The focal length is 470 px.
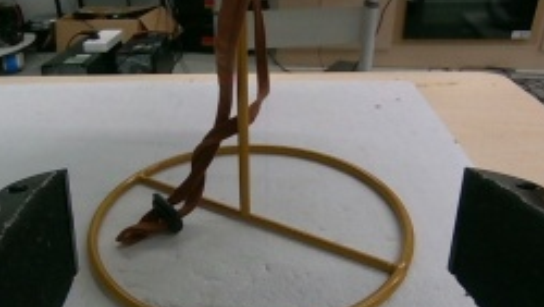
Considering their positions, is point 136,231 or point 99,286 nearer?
point 99,286

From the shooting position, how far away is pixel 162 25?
106.71 inches

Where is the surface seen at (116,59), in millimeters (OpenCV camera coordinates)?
(-567, -342, 1683)

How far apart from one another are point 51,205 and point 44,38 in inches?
129.22

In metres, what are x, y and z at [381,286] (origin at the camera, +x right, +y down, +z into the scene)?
(0.044, 0.055, 0.199)

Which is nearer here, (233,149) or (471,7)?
(233,149)

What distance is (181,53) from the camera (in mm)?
2816

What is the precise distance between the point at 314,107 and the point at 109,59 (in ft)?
4.776

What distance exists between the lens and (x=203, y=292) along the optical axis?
198 millimetres

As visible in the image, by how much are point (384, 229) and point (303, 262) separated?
0.161 feet

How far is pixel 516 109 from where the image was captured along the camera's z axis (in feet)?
1.381

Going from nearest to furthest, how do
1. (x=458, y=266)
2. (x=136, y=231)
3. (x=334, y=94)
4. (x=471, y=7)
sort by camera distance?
(x=458, y=266), (x=136, y=231), (x=334, y=94), (x=471, y=7)

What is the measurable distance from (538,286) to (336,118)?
0.945 ft

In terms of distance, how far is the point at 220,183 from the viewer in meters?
0.276

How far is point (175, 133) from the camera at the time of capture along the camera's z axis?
340mm

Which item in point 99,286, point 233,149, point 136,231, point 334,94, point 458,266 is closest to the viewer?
point 458,266

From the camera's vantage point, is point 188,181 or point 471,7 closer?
point 188,181

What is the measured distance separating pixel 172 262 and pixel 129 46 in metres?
1.717

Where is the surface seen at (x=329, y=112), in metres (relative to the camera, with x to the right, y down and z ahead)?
(0.043, -0.032, 0.379)

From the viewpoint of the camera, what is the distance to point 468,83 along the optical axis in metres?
0.479

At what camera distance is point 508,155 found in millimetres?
347

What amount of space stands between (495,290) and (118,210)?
7.84 inches

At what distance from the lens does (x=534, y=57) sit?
8.375 ft
